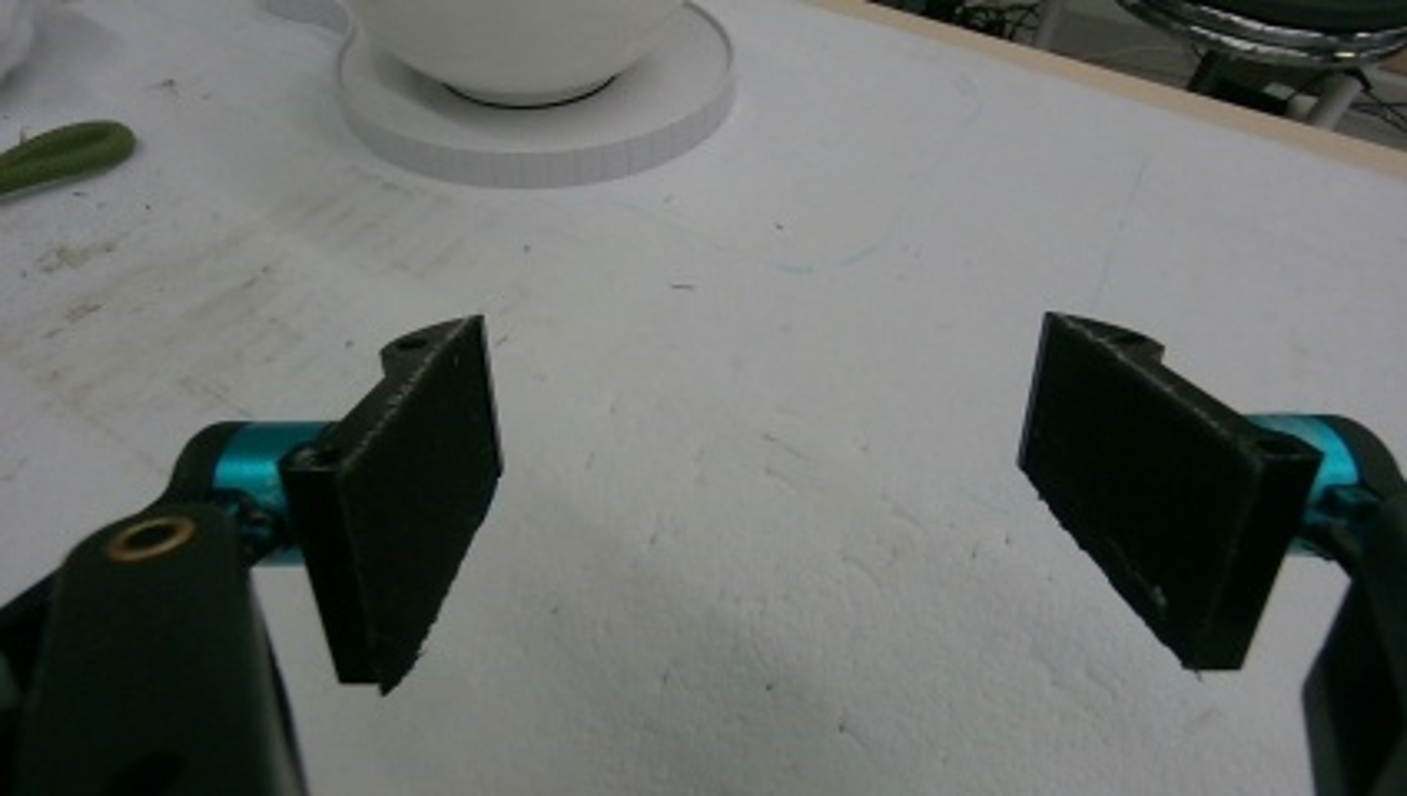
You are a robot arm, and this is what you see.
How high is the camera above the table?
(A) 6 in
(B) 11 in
(A) 6 in
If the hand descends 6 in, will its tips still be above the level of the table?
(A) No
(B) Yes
(A) No
